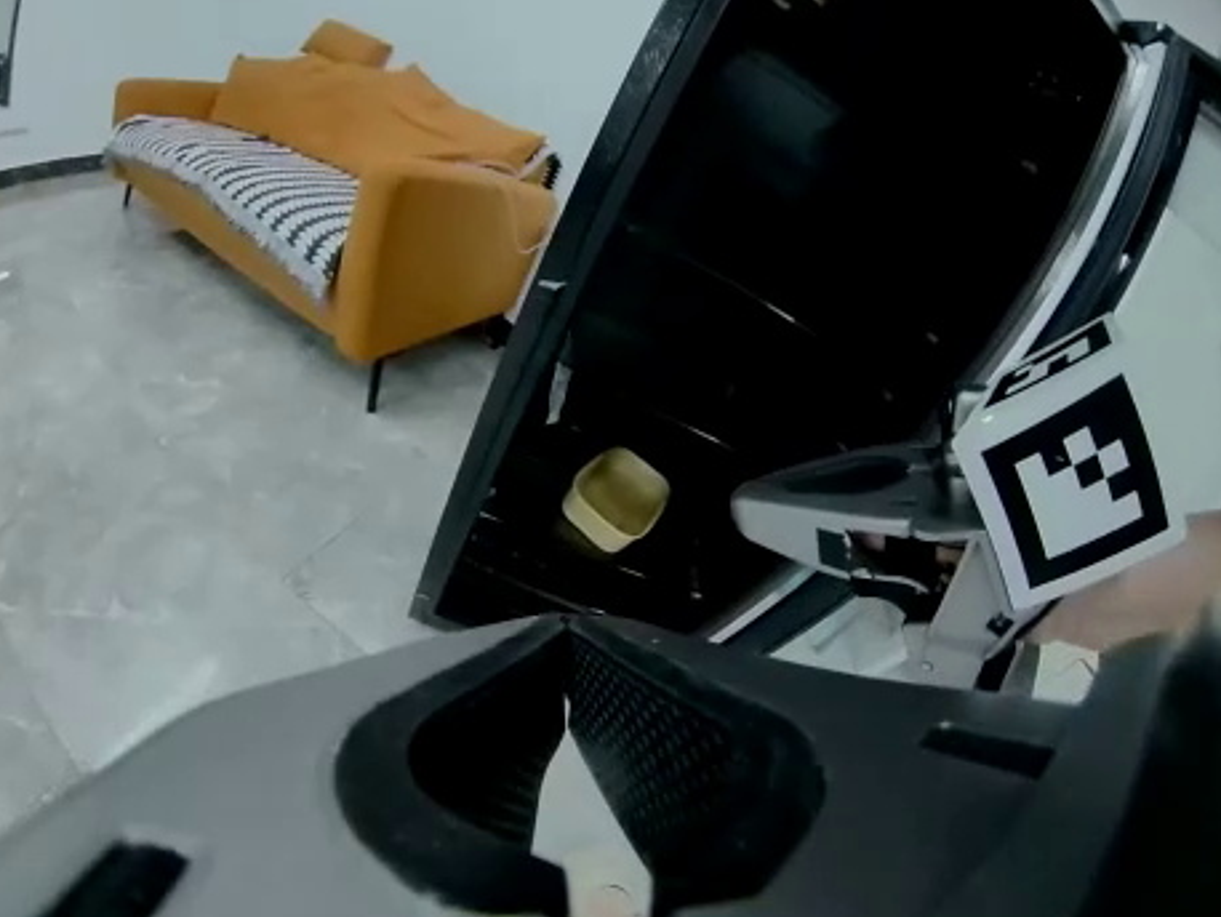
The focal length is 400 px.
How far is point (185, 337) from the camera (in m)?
0.763
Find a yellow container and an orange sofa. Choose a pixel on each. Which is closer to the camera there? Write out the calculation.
Yellow container: at (614, 502), depth ≈ 54.2 cm
Orange sofa: at (414, 249), depth ≈ 67.2 cm
Compare the depths: 54.2 < 67.2
Closer to the camera: yellow container
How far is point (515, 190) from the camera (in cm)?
85.4
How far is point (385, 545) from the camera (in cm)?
63.8
